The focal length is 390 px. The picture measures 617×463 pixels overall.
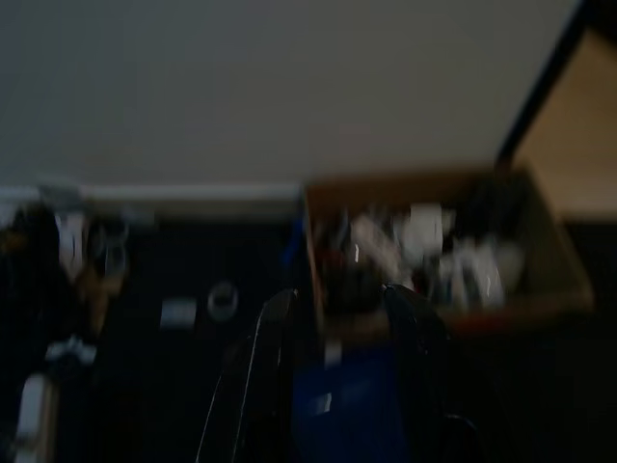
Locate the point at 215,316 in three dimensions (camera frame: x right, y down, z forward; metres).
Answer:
(-0.163, 0.157, 0.699)

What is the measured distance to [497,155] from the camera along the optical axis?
2.187 ft

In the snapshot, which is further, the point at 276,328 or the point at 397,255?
the point at 397,255

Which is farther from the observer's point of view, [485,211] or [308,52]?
[485,211]

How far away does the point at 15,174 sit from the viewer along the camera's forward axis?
2.405ft

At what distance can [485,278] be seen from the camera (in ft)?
2.062

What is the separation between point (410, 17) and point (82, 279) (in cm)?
70.3

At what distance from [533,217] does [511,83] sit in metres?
0.237

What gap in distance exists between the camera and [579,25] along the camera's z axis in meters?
0.480

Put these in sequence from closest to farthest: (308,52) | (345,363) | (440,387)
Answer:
1. (440,387)
2. (308,52)
3. (345,363)

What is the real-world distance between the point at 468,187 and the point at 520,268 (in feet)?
0.549

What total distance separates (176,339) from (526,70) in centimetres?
68.5

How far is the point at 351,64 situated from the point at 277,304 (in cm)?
49.3

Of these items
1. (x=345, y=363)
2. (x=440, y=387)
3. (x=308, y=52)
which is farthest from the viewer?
(x=345, y=363)

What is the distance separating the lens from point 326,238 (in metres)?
0.692

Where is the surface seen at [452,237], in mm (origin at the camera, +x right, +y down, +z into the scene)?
(255, 16, 685)

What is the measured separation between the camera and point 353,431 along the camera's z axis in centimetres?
60.1

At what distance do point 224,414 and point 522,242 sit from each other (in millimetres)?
741

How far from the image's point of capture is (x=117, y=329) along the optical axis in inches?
27.53

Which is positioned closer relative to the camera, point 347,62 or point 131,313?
point 347,62

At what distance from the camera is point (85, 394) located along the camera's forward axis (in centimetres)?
64.3

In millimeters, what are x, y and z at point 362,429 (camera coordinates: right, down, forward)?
(87, 309, 601)

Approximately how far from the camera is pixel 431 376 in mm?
71
